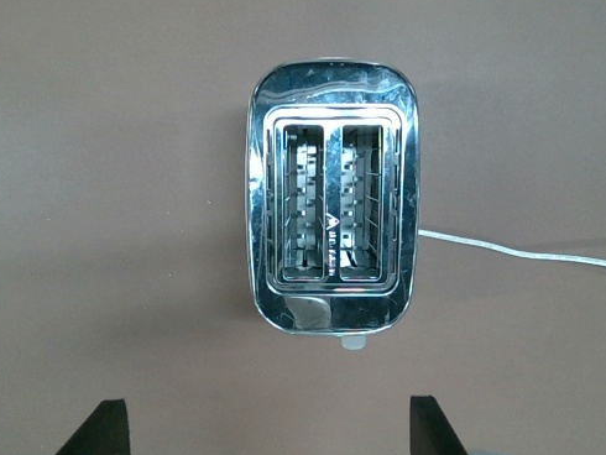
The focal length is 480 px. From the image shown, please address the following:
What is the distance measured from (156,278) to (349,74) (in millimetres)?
368

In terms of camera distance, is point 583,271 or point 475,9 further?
point 583,271

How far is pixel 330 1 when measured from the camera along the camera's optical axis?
0.572 metres

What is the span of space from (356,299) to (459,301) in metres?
0.243

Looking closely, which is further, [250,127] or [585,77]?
[585,77]

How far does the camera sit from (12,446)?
0.652m

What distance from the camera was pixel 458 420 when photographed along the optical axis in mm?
642

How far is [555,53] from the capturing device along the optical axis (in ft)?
1.893

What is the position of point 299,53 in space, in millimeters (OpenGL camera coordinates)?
(-4, 210, -580)

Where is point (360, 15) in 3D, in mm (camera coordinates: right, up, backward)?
(69, 254, -573)

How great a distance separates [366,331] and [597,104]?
417 mm

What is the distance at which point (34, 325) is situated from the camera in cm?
62.8

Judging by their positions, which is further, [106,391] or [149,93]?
[106,391]

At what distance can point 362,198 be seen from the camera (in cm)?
47.1

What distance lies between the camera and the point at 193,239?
612mm

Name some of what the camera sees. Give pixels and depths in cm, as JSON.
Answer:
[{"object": "toaster", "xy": [334, 213], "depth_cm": 42.8}]

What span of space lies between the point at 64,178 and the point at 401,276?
1.437 ft

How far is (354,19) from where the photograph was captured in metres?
0.574
